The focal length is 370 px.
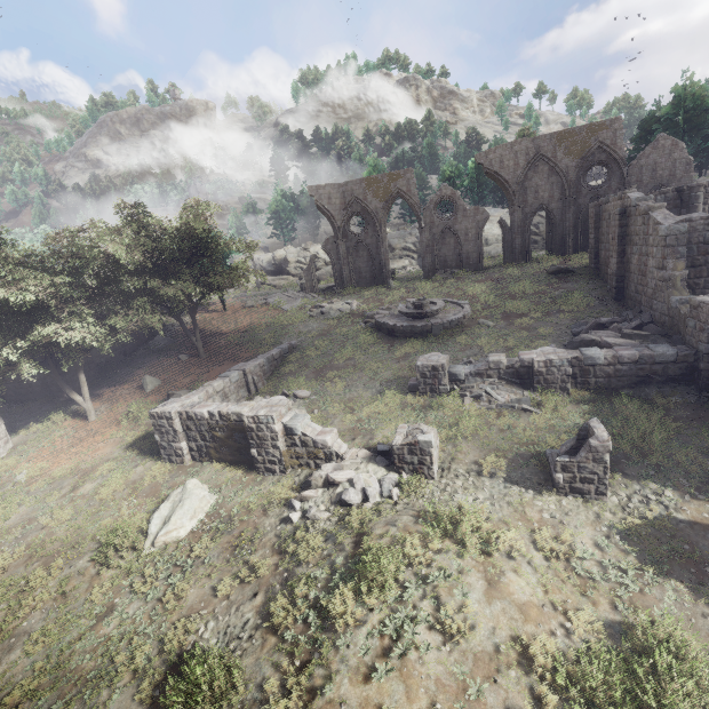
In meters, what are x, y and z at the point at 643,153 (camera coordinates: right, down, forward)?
(21.78, -15.12, 27.43)

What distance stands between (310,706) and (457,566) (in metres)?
3.97

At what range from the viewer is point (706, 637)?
7042mm

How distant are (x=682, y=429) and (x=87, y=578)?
1875 cm

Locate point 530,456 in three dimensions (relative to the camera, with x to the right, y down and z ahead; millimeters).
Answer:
(5723, 3333, 11874)

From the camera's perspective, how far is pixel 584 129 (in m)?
28.2

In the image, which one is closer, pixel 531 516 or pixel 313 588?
pixel 313 588

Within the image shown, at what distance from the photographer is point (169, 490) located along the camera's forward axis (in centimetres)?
1392

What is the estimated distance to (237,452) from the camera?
14289 mm

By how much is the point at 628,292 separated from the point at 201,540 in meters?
23.2

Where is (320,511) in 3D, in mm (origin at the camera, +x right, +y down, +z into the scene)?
(-1000, 4697, 10936)

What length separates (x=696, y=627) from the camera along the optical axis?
23.7 ft

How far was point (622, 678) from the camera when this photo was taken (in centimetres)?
643

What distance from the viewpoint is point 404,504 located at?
1056 centimetres

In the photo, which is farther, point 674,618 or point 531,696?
point 674,618

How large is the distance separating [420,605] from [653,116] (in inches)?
2467

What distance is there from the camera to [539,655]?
22.9 feet

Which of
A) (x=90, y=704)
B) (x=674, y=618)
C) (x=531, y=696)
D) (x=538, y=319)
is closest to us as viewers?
(x=531, y=696)

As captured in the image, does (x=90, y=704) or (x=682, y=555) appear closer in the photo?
(x=90, y=704)

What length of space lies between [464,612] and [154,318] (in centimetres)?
1907

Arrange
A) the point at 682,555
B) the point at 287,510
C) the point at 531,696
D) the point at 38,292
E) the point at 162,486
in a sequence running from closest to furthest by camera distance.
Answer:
the point at 531,696 → the point at 682,555 → the point at 287,510 → the point at 162,486 → the point at 38,292

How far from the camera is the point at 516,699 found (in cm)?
640

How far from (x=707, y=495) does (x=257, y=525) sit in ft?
41.4
